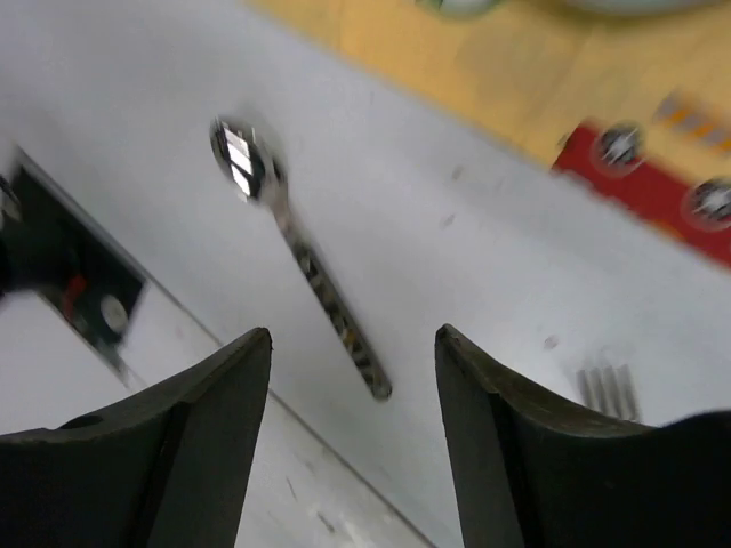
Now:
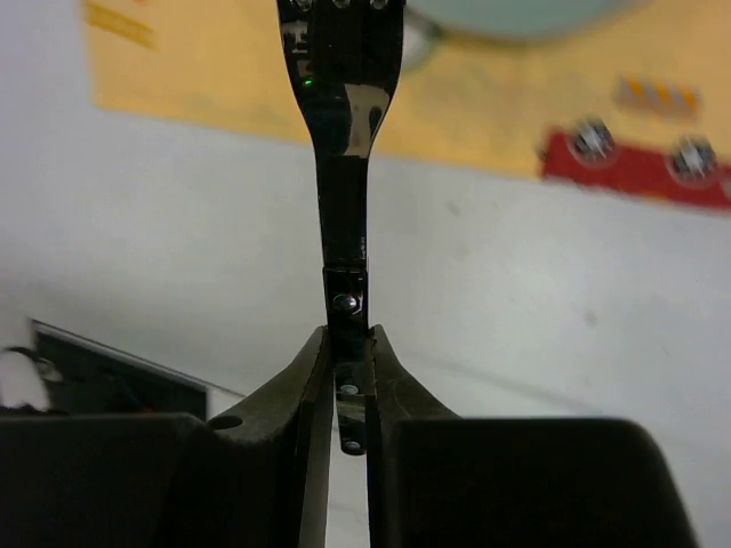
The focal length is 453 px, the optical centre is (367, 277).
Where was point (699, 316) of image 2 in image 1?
[661, 380]
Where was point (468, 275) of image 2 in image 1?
[443, 248]
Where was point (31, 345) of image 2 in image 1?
[8, 175]
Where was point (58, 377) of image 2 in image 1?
[17, 216]
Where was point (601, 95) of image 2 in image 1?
[644, 102]
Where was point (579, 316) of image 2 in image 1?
[537, 334]
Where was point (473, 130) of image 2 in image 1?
[505, 96]
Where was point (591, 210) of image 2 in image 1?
[590, 221]
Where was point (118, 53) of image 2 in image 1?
out of view
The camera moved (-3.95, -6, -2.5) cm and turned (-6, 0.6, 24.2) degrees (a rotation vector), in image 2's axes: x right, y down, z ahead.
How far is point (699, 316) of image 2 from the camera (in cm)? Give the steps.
In image 1: (661, 380)
Lens distortion: small
Without the rotation = (661, 380) rotated by (6, -0.6, -24.2) degrees = (660, 206)
Parallax in y = 206 - 316 = -110 px
Pixels from centre = 206 - 277 = -71 px
Depth = (focal length * move down - pixels from centre * move ahead) / parallax = (453 * (-6) - (-71) * (-2.5)) / (-110) = (-2718 - 177.5) / (-110) = -2895.5 / (-110) = 26.3 cm
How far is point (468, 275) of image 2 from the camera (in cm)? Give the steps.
In image 1: (443, 248)
Lens distortion: small
Without the rotation = (443, 248) rotated by (6, -0.6, -24.2) degrees = (411, 173)
Parallax in y = 173 - 275 = -102 px
Pixels from centre = 173 - 277 = -104 px
Depth = (focal length * move down - pixels from centre * move ahead) / parallax = (453 * (-6) - (-104) * (-2.5)) / (-102) = (-2718 - 260) / (-102) = -2978 / (-102) = 29.2 cm
